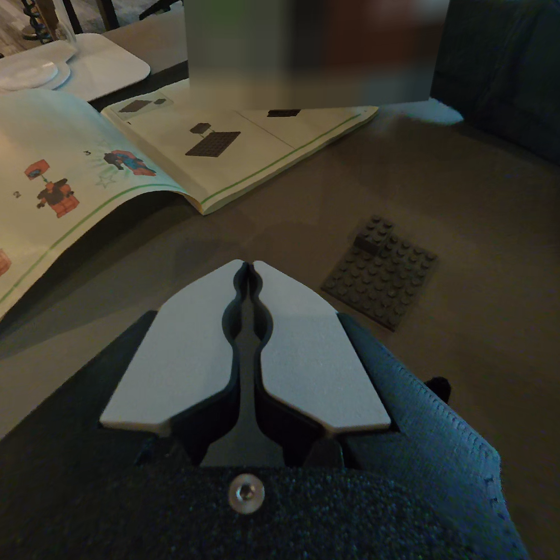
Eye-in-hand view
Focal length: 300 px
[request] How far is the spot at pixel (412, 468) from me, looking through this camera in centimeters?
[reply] 5.9
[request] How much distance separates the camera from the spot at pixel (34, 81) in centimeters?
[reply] 29.6
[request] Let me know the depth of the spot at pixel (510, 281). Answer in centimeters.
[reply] 20.3
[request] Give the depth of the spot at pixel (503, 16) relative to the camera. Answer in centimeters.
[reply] 23.9
